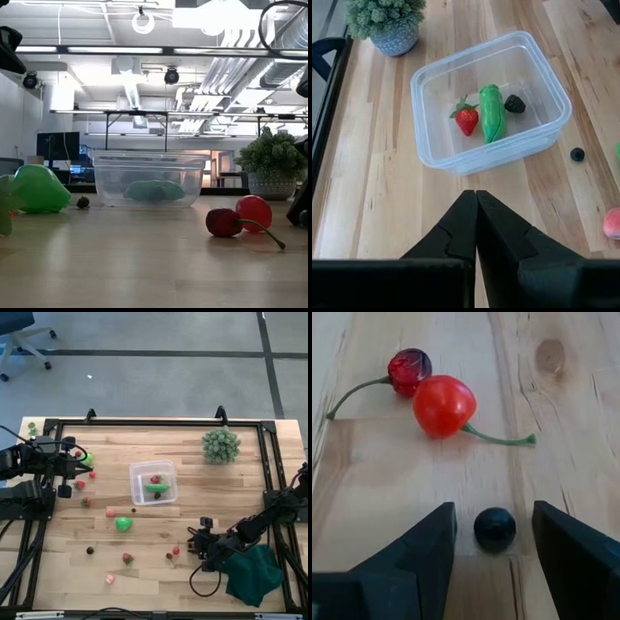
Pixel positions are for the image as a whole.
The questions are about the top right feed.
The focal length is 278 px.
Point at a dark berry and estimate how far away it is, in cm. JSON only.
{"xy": [515, 104], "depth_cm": 35.9}
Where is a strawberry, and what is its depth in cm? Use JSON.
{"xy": [467, 119], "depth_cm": 36.4}
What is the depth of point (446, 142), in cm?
38.4
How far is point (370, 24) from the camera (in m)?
0.454
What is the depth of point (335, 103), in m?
0.521
